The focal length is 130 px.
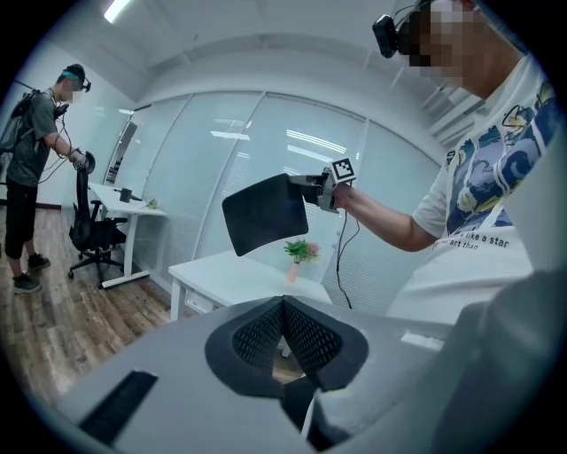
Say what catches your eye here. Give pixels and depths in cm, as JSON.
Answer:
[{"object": "desk", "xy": [235, 276], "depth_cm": 68.9}, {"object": "small potted plant", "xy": [299, 253], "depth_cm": 84.8}]

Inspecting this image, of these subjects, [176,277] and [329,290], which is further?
[329,290]

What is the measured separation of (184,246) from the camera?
1.14 meters

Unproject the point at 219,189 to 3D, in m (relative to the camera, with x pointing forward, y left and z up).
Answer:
(1.128, 0.594, 0.343)

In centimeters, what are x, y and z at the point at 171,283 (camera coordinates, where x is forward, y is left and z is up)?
(115.4, 124.5, -62.4)

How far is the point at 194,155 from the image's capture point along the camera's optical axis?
3.786 ft

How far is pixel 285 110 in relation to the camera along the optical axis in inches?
43.91

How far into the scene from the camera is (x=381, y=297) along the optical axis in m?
1.00

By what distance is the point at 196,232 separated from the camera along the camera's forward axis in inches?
44.50

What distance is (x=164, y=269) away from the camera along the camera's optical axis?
1160mm

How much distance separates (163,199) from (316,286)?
1.77 m

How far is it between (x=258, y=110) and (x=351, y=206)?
1462mm

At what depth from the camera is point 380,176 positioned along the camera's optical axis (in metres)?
1.04

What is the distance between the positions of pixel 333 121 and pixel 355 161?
19.34 inches

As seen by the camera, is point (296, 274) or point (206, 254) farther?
point (206, 254)

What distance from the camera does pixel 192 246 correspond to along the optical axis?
3.714 ft

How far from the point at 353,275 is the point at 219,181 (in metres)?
1.45

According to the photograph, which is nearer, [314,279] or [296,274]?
[296,274]
